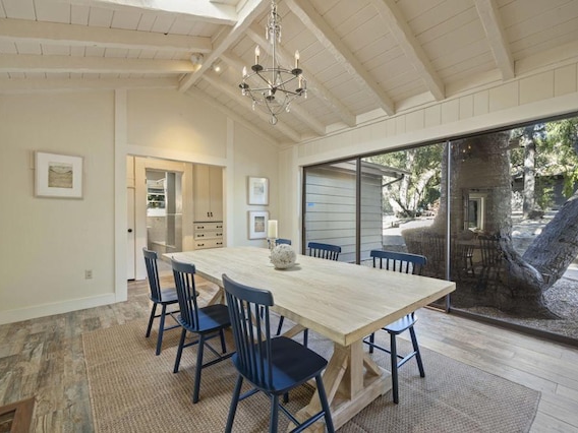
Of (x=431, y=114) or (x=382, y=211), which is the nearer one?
(x=431, y=114)

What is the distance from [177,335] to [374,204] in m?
3.11

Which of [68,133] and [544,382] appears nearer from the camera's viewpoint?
[544,382]

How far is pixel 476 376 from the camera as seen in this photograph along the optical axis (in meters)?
2.15

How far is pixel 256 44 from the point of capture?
10.3 ft

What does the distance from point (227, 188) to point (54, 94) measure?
255 centimetres

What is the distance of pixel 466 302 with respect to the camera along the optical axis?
3.34 m

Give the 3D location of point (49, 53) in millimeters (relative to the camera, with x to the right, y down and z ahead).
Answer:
(-2411, -1640, 2708)

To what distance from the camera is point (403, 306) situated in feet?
4.70

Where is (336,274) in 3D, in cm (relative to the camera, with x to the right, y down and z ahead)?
(34, 43, 208)

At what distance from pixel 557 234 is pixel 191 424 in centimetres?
348

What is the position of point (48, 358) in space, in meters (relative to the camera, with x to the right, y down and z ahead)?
(-2.01, 1.18, 2.25)

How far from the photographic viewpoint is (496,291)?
3165 millimetres

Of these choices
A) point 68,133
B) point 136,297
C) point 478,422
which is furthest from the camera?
point 136,297

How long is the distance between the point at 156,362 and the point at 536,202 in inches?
149

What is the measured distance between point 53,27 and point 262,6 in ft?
5.91

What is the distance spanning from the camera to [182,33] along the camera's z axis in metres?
2.94

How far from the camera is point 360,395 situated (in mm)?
1723

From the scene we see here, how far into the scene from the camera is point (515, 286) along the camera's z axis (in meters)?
3.05

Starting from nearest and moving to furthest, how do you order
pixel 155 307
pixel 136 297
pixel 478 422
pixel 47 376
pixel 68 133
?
pixel 478 422
pixel 47 376
pixel 155 307
pixel 68 133
pixel 136 297

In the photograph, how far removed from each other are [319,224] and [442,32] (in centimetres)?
317

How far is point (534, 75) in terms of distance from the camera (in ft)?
8.79

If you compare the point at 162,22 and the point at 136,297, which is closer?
the point at 162,22
